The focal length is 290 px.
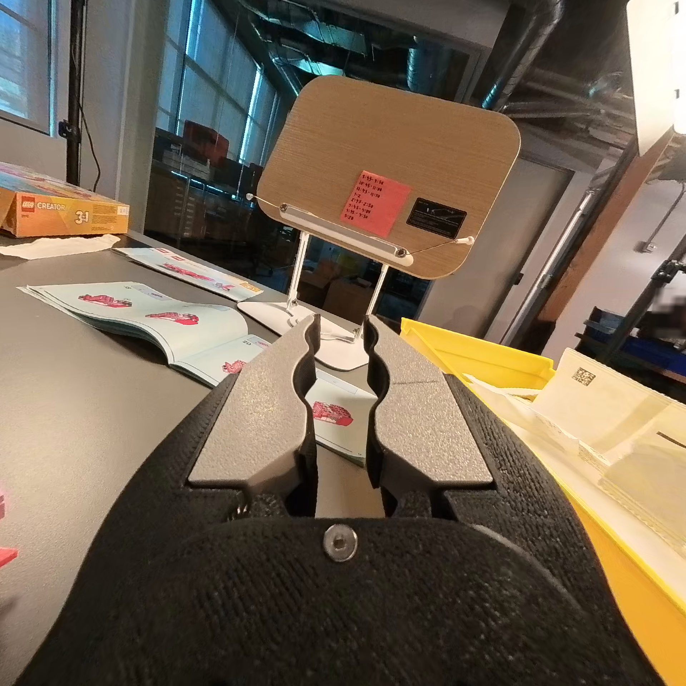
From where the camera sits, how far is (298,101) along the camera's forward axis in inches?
17.87

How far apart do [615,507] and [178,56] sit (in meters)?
5.13

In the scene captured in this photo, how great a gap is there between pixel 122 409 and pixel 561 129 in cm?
454.3

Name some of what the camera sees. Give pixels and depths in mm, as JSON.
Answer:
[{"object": "dark table", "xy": [74, 408], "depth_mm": 188}, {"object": "open instruction booklet", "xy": [148, 319], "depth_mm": 285}, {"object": "wooden book stand", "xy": [386, 178], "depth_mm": 412}]

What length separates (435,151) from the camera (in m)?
0.40

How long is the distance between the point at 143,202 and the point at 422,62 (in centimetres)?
342.8

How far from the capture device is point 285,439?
0.240ft

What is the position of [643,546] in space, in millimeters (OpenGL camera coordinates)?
(151, -103, -145)

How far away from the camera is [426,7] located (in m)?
2.11

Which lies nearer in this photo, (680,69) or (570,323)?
(680,69)

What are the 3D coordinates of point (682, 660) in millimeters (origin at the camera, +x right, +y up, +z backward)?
(93, -87, -79)

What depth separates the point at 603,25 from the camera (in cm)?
217.9

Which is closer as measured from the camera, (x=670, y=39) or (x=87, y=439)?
(x=87, y=439)

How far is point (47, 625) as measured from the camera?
0.339ft

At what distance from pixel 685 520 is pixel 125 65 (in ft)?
13.22

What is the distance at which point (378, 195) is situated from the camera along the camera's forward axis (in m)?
0.41

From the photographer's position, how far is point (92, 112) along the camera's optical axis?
2.63 metres

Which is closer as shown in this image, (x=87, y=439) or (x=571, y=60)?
(x=87, y=439)
